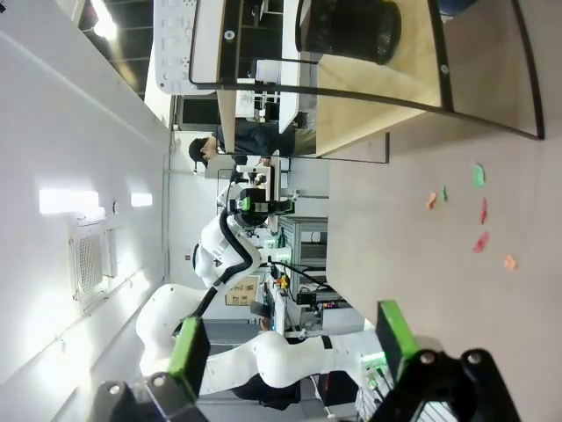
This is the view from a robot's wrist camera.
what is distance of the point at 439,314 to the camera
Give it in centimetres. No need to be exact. The camera is 45 cm from the point at 439,314.
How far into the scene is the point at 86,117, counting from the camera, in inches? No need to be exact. About 98 in from the camera.
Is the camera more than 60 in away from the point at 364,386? No.
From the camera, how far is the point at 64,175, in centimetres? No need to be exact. Somewhere near 223 cm.
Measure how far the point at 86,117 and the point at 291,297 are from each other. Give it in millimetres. Estimated: 2470 mm.
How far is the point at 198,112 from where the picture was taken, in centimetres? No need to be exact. Looks like 513 cm.
